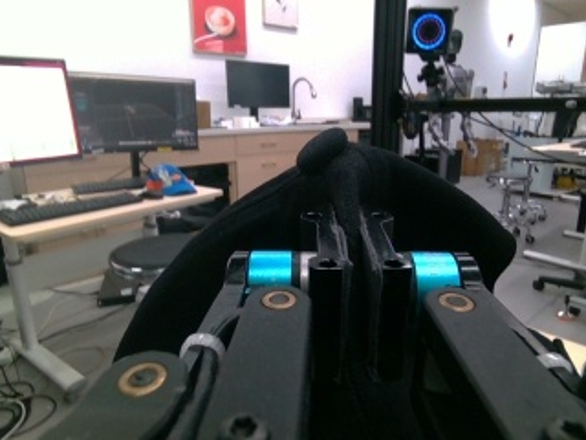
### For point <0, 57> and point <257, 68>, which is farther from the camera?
Point <257, 68>.

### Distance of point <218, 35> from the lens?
322 cm.

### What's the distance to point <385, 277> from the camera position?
8 cm.

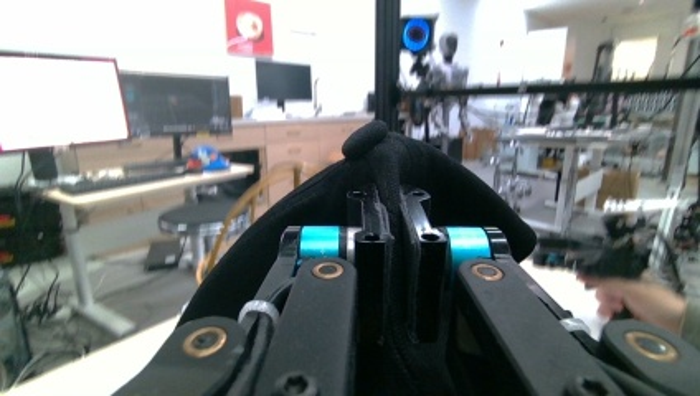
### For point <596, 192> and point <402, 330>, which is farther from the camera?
Point <596, 192>.

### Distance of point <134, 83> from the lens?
172 cm.

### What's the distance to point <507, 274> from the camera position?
7 cm.

